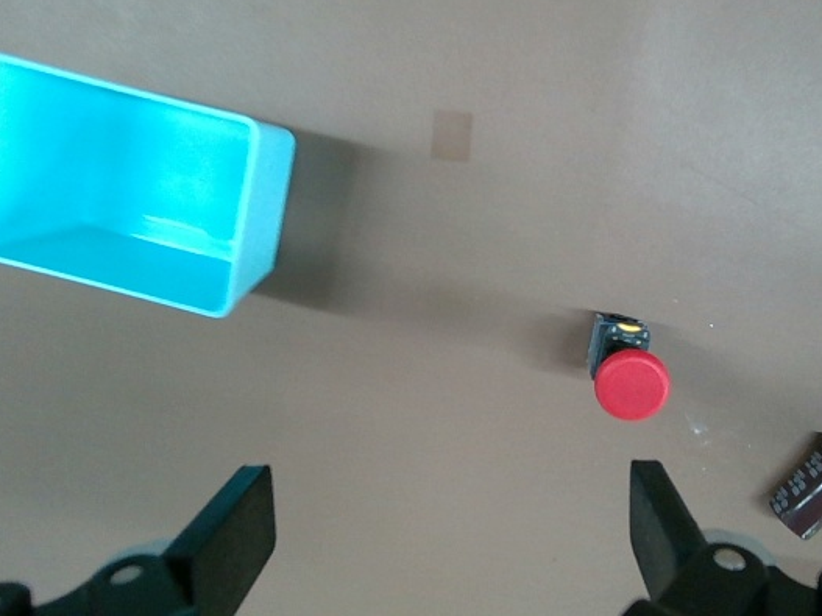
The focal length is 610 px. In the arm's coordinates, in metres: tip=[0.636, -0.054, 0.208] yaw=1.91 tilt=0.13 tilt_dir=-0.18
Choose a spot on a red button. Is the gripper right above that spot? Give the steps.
Red button: at (632, 378)
Spot straight below the gripper: (498, 277)
Offset right in the picture: about 0.072 m
Offset up in the picture: about -0.034 m
Picture right, in the arm's axes = (cos(yaw), sin(yaw)) = (cos(1.91), sin(1.91)) = (-0.333, 0.943)
Picture up, in the arm's axes = (-sin(yaw), cos(yaw)) = (-0.943, -0.333)
Move = offset right * picture right + offset up * picture up = 0.072 * (-0.333, 0.943) + (-0.034) * (-0.943, -0.333) = (0.008, 0.079) m
Goal = tip + move = (0.636, -0.054) + (0.008, 0.079) = (0.644, 0.025) m
Length of the move = sqrt(0.008^2 + 0.079^2) = 0.079 m
Lined up (within 0.02 m)? 0.079 >= 0.02, so no
